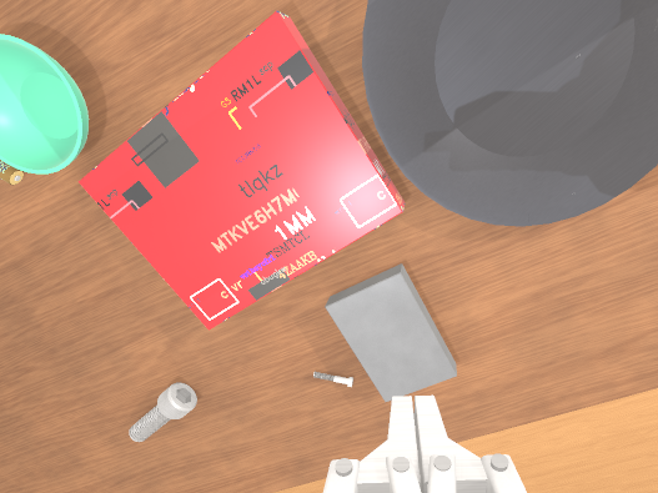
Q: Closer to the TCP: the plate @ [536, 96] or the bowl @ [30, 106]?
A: the plate
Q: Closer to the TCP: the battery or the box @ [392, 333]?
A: the box
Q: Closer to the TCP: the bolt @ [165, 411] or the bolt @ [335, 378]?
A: the bolt @ [335, 378]
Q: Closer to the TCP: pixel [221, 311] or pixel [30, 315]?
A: pixel [221, 311]
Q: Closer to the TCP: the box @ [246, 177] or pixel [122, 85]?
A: the box @ [246, 177]
